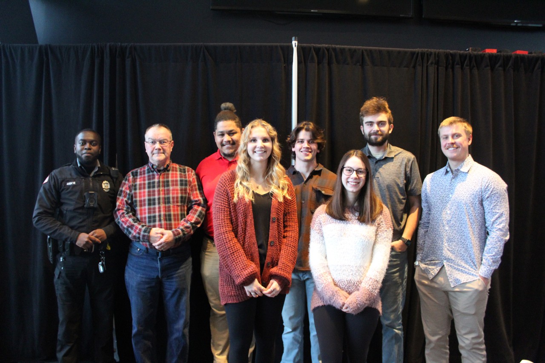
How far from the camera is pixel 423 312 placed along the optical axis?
237cm

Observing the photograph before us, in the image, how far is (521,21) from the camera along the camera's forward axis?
3.20 m

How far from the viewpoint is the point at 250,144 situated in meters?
2.03

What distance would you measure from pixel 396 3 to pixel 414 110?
95cm

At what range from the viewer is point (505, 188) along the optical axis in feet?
7.13

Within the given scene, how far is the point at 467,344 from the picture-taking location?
223 cm

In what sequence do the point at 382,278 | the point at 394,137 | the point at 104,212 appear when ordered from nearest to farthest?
1. the point at 382,278
2. the point at 104,212
3. the point at 394,137

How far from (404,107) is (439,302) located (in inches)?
61.0

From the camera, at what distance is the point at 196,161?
2.93 m

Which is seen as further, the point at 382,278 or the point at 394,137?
the point at 394,137

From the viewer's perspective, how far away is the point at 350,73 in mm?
2957

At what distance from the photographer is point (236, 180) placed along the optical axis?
6.56ft

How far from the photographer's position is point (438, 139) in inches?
119

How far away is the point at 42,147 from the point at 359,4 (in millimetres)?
2830

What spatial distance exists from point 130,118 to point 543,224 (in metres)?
3.56

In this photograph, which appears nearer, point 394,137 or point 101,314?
point 101,314

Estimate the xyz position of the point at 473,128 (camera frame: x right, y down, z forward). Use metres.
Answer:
(1.69, -0.45, 3.04)

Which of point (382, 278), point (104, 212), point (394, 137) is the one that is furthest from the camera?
point (394, 137)

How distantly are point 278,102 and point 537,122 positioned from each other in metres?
2.24

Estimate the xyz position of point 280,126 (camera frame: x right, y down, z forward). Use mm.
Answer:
(64, -445, 2928)

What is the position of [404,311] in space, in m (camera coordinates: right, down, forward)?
(1.08, 1.06, 2.94)

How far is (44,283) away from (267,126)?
219 cm

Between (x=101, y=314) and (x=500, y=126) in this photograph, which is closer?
(x=101, y=314)
